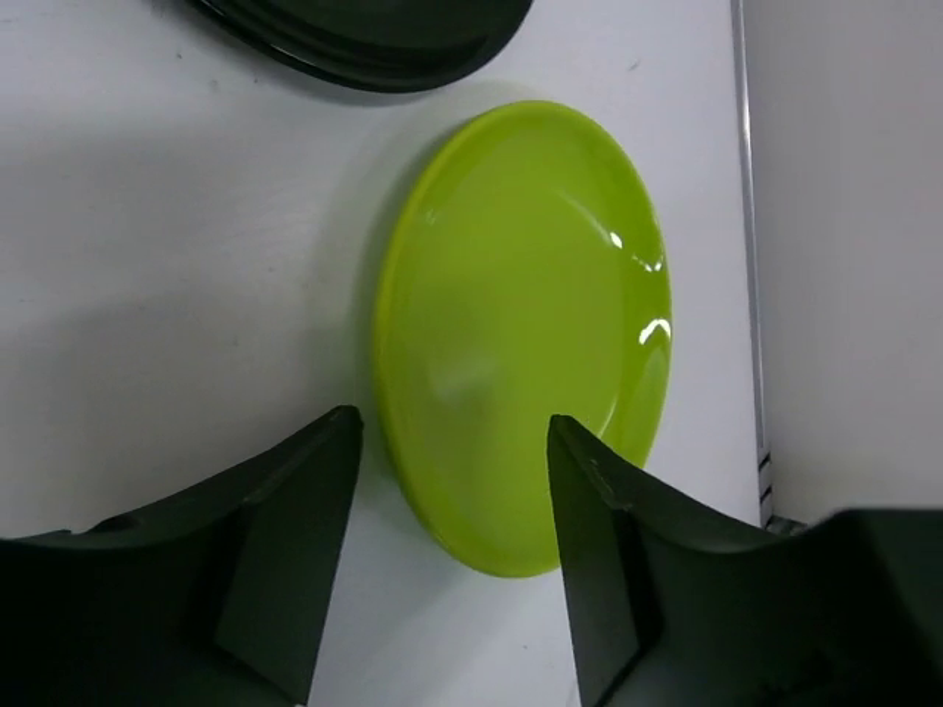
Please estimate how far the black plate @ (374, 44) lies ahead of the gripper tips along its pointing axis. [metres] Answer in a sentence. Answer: In the gripper's forward direction, the gap from the tips to the black plate @ (374, 44) measures 0.061 metres.
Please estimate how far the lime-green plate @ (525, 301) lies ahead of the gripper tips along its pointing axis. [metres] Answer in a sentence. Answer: In the gripper's forward direction, the gap from the tips to the lime-green plate @ (525, 301) measures 0.057 metres.
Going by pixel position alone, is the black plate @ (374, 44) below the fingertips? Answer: No.
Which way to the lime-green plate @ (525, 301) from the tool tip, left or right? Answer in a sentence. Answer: Compared with the jaws, the lime-green plate @ (525, 301) is off to the right.
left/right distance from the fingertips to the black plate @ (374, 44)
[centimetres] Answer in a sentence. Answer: The arm's lateral step to align the jaws with the black plate @ (374, 44) is 1.7 centimetres to the left.
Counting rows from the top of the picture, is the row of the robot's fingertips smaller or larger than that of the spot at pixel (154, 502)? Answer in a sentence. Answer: The row number is smaller for the robot's fingertips.
